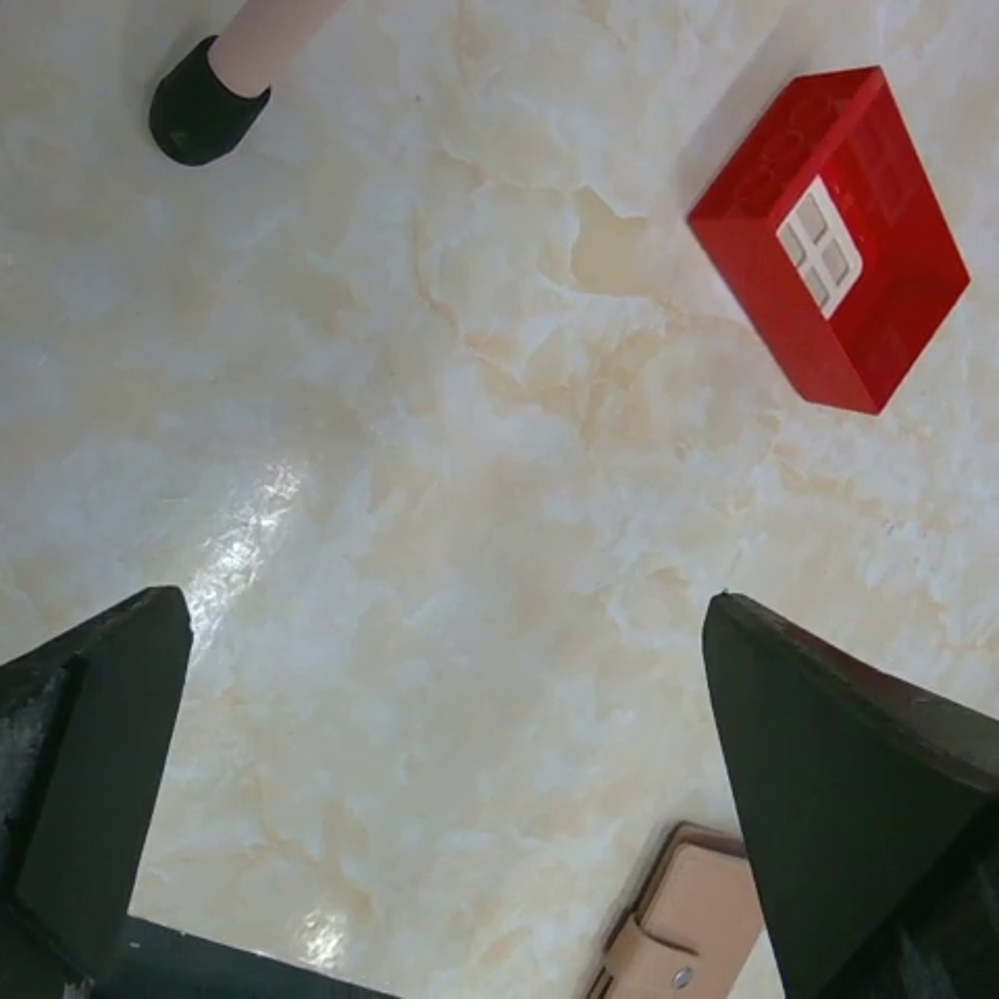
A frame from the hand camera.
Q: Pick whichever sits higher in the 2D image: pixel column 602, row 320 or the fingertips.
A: pixel column 602, row 320
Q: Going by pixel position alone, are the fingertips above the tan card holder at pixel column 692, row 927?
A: yes
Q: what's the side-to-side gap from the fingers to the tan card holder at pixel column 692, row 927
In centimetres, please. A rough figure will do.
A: 10 cm to the right
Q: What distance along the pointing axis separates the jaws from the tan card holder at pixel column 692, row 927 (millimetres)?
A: 22 mm
